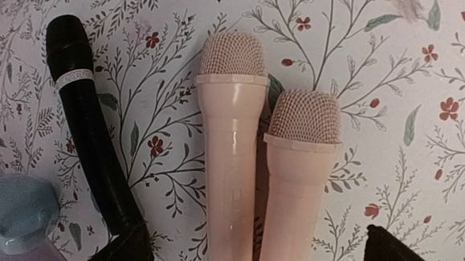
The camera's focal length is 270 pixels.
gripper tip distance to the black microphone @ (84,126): 17.5 centimetres
